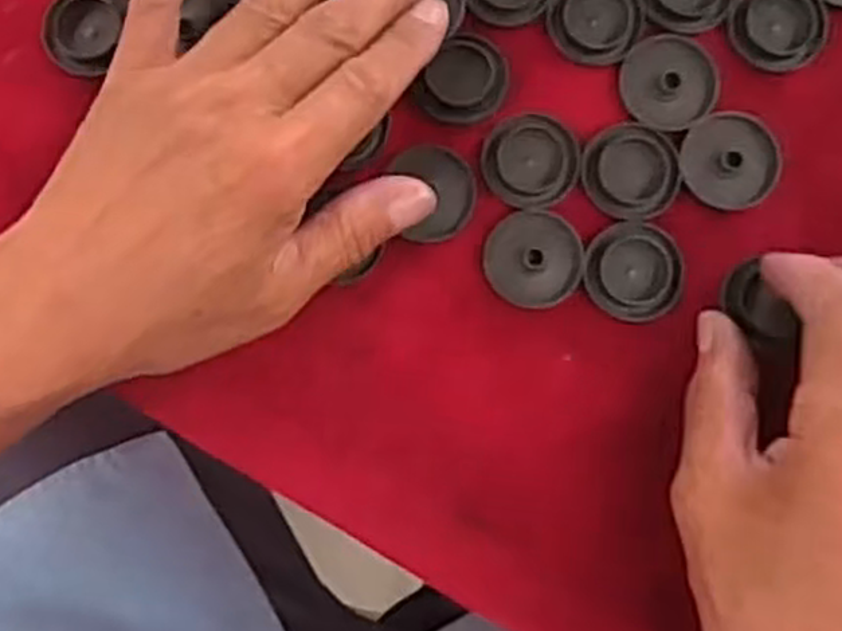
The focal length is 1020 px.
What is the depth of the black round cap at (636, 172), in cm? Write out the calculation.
Edges: (580, 173), (679, 173)
Actual span ≈ 3.4 cm
Span in pixels = 679 - 580 = 99 px
Distance = focal length × actual span / span in pixels = 1020 × 3.4 / 99 = 35.0 cm
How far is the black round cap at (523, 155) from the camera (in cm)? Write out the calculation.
Edges: (479, 161), (579, 161)
Actual span ≈ 3.4 cm
Span in pixels = 579 - 479 = 100 px
Distance = focal length × actual span / span in pixels = 1020 × 3.4 / 100 = 34.7 cm
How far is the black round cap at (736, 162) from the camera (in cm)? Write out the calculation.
Edges: (678, 162), (781, 162)
Actual span ≈ 3.5 cm
Span in pixels = 781 - 678 = 103 px
Distance = focal length × actual span / span in pixels = 1020 × 3.5 / 103 = 34.7 cm
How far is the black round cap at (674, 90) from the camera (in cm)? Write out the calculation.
Edges: (667, 32), (667, 134)
Actual span ≈ 3.5 cm
Span in pixels = 134 - 32 = 102 px
Distance = focal length × actual span / span in pixels = 1020 × 3.5 / 102 = 35.0 cm
